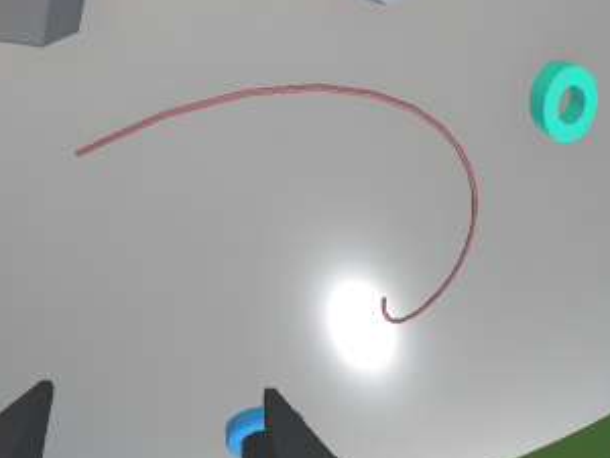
depth of the spot at <364, 399>
In cm, please.
46.5 centimetres

i need the depth for the spot at <271, 64>
In cm, please.
26.5 centimetres

The spot at <202, 127> is less than 40 centimetres from camera, true?
Yep

How far is the spot at <139, 349> from where the picture was taken in cm?
36.7 centimetres

Tell me if the spot at <430, 184> is nearer to the camera than 20 centimetres.
Nope

Let me know the depth of the spot at <283, 200>. In cm, please.
31.7 centimetres

